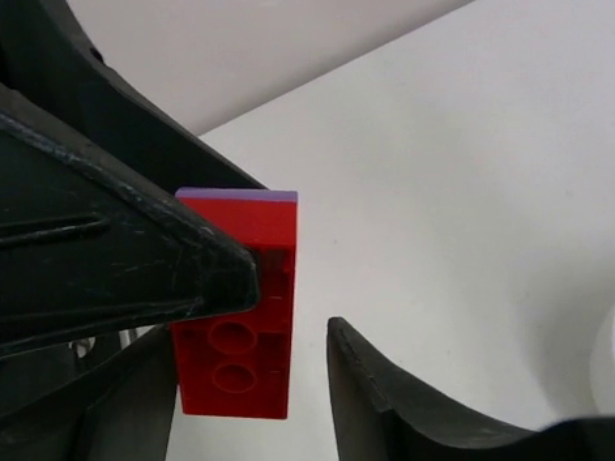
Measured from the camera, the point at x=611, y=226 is 413mm away.
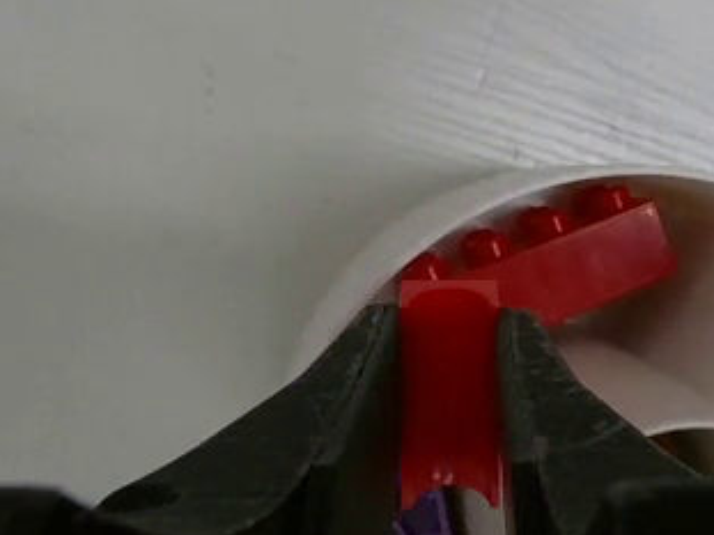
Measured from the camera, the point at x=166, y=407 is 264mm away.
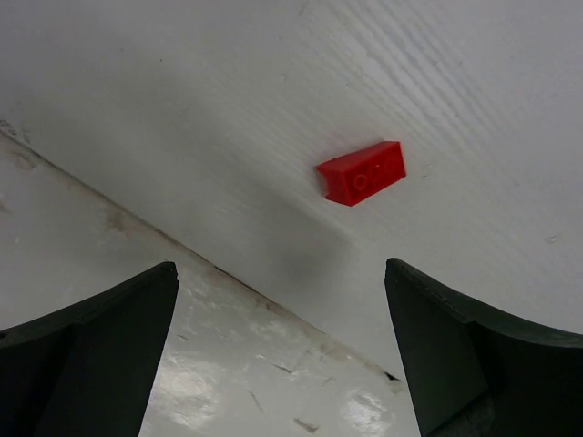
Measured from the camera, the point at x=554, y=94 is 160mm away.
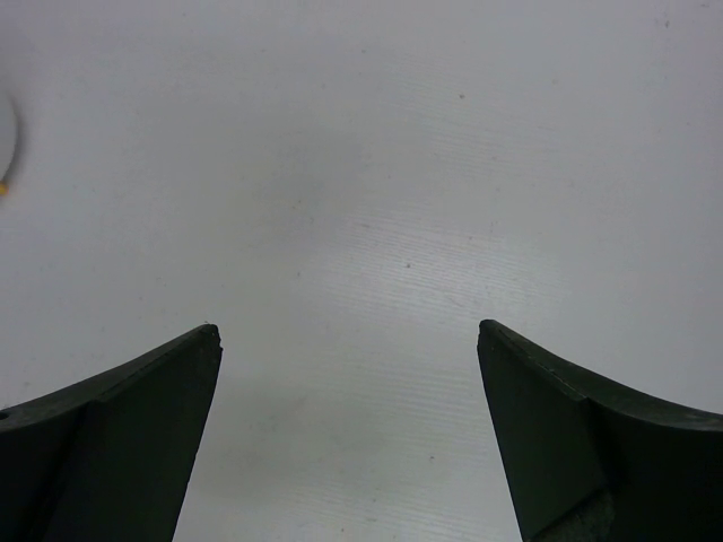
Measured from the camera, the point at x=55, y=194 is 358mm away.
